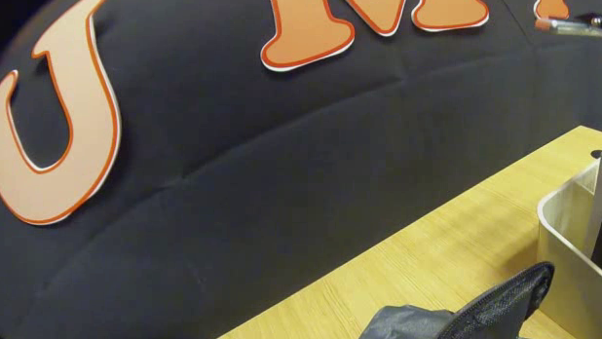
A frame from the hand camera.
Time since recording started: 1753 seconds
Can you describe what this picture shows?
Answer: A light wood tabletop with a white container at the right stands in front of a black backdrop with large orange-edged letters, and part of a dark gripper shows at the bottom.
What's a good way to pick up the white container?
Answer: Grip it gently by its sides or rim and keep it level so nothing inside spills out.
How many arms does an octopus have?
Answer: An octopus has eight arms.
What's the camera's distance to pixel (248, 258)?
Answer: Approx. 48.6 centimetres
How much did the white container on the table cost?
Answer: I can't tell the container's price from a photo.
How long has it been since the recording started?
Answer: It has been 1753 seconds since the recording started.
